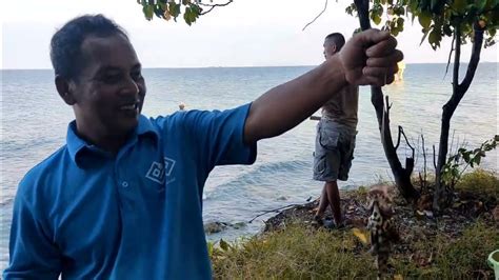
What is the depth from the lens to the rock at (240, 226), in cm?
729.7
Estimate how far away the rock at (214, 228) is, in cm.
723.0
